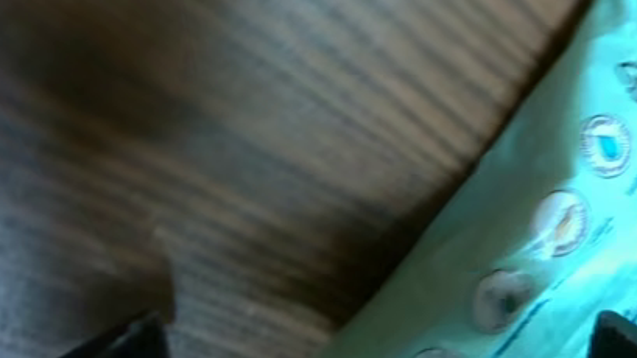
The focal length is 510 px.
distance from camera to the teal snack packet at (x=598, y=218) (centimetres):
10
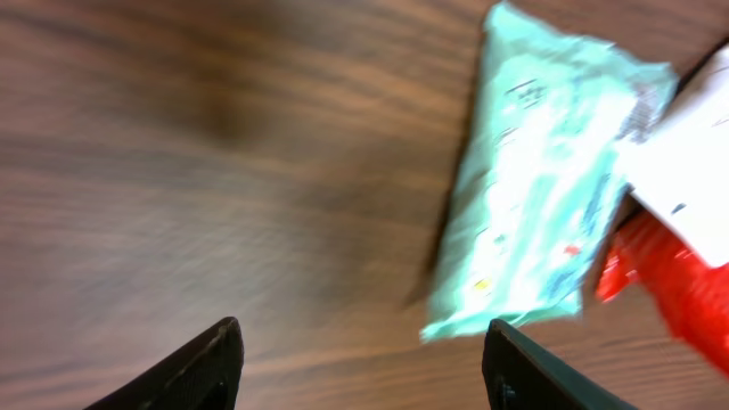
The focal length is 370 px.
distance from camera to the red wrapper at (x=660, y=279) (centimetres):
18
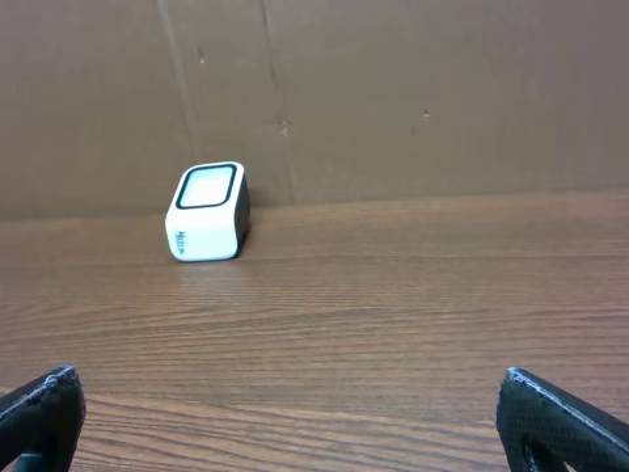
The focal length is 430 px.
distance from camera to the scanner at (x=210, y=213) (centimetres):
51
